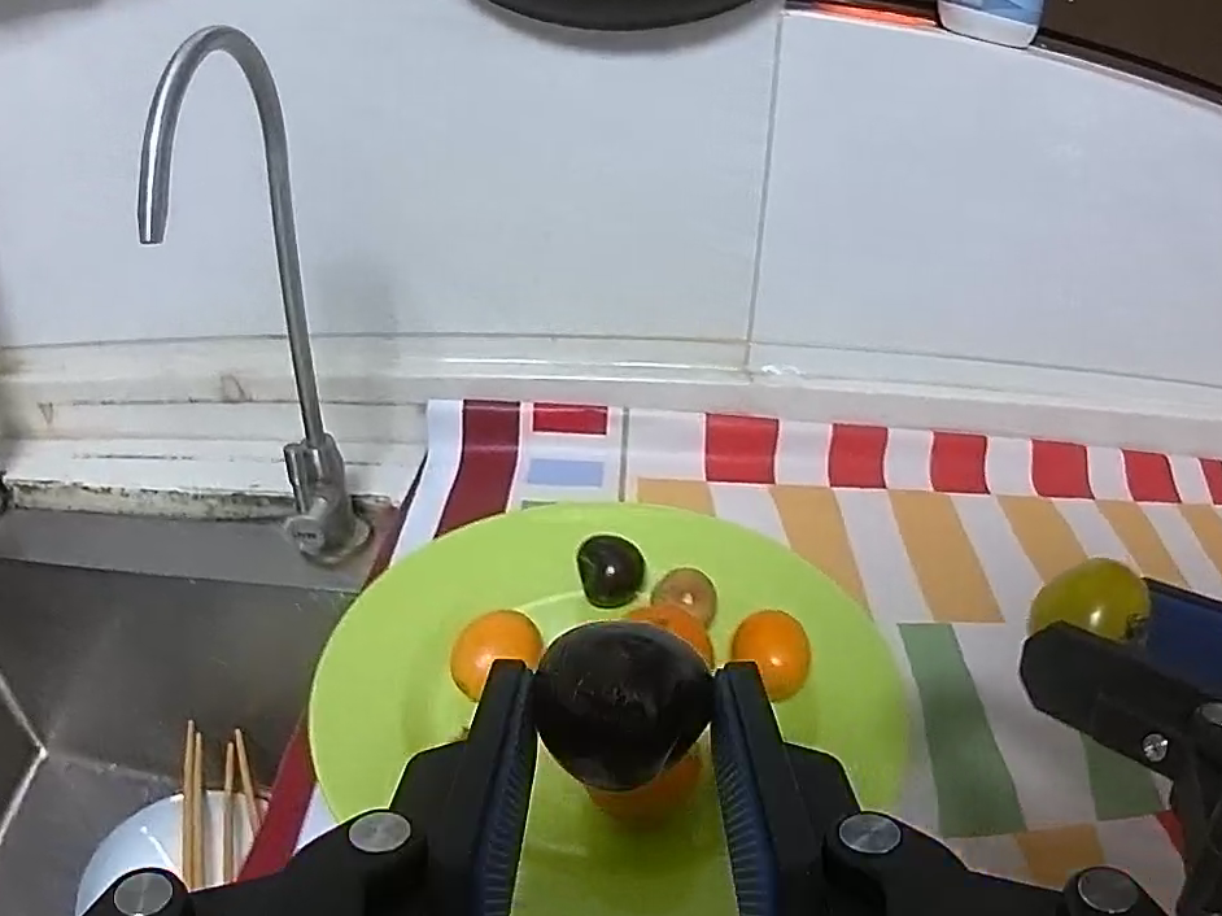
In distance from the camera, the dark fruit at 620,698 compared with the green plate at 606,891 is closer.
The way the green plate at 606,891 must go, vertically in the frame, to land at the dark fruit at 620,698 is up.
